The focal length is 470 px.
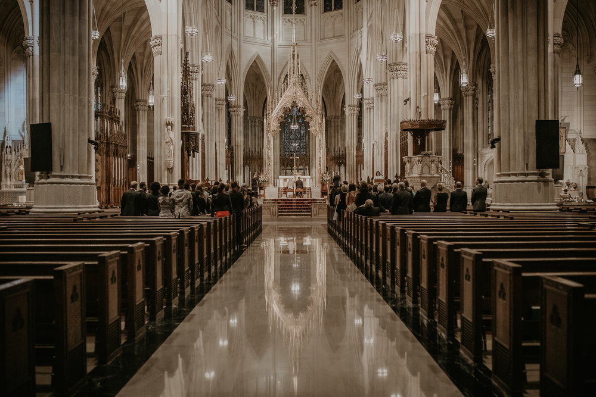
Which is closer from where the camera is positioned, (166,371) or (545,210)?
(166,371)

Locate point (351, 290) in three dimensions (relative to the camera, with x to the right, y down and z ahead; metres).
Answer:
(0.70, 1.22, 6.15)

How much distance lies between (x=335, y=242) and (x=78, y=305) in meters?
9.50

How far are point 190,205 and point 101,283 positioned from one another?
6.72 meters

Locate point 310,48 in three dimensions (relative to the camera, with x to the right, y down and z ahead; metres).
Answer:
(0.97, -11.86, 36.81)

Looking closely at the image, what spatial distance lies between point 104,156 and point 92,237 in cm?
1966

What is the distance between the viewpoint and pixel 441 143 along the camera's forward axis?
3309 centimetres

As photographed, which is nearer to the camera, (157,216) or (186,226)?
(186,226)

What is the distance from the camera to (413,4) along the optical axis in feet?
58.6

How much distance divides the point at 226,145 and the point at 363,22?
14.3 m

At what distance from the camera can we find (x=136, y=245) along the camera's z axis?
4.04m

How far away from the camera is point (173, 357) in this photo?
3607 mm

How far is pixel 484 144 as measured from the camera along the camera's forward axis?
3044 cm

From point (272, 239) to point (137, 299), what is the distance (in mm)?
8867

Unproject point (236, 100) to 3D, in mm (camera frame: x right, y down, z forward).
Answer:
(-4703, -7498, 35531)

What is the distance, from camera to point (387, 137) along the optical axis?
23891 millimetres

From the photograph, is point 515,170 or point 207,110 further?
point 207,110

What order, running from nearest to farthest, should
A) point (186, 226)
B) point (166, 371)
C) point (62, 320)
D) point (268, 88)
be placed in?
1. point (62, 320)
2. point (166, 371)
3. point (186, 226)
4. point (268, 88)

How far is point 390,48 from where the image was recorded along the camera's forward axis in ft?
75.2

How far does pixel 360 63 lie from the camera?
34.9 m

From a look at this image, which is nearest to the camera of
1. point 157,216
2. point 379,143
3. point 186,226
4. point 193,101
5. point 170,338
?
point 170,338

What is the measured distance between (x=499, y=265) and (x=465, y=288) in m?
0.63

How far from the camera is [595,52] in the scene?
23250 millimetres
